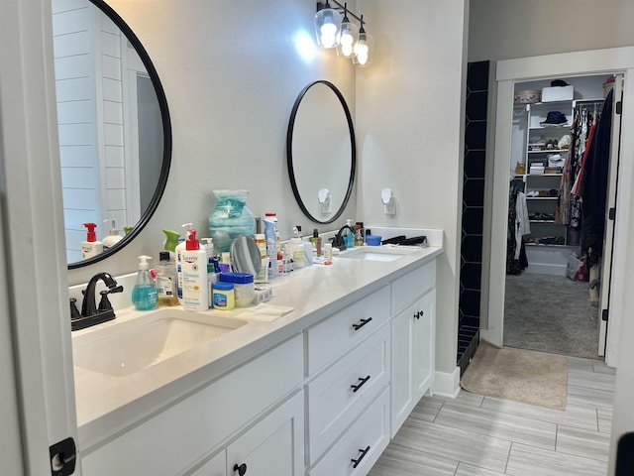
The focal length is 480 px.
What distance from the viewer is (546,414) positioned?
261 centimetres

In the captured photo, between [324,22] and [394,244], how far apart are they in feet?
4.08

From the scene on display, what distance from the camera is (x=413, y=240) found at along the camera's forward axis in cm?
273

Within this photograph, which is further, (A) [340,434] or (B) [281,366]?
(A) [340,434]

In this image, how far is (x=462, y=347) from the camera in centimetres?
319

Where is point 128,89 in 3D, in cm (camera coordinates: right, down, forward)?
(-59, -46, 150)

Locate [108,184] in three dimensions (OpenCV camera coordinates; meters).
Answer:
(-0.63, -0.16, 1.45)

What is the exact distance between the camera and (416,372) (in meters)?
2.43

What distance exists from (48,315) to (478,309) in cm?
356

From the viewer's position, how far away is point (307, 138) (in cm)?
246

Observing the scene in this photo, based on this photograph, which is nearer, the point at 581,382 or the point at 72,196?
the point at 72,196

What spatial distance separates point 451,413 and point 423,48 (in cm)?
204

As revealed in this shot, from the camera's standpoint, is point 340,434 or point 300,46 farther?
point 300,46

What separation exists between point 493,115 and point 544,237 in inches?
140

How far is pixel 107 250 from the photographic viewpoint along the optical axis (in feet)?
4.72

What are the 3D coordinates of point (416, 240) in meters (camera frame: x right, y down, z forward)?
(0.57, 0.01, 2.73)

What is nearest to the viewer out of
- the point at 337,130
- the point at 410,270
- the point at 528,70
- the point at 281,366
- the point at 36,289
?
the point at 36,289

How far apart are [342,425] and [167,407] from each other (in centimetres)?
86

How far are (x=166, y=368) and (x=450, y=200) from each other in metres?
2.11

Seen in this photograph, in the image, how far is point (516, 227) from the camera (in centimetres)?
616

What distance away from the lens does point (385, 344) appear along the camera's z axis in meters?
2.00

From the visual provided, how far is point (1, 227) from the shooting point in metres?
0.48

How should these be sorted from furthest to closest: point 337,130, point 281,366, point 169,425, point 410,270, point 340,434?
point 337,130
point 410,270
point 340,434
point 281,366
point 169,425
